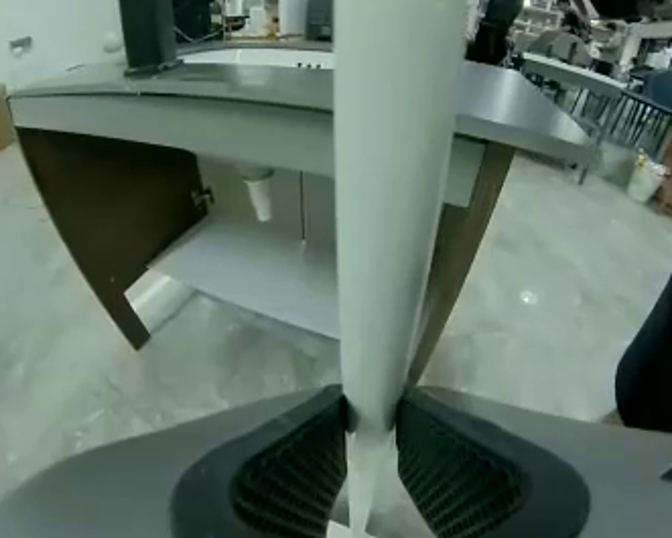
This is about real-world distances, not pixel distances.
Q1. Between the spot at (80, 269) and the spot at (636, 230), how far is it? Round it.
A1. around 256 centimetres

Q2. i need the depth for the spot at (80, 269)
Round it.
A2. around 62 centimetres

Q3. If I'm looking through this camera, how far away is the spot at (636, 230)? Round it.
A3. around 137 centimetres

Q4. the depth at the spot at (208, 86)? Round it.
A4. around 20 centimetres

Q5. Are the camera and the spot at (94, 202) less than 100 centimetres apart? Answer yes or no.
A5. yes

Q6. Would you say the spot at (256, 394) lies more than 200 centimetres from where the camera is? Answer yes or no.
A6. no

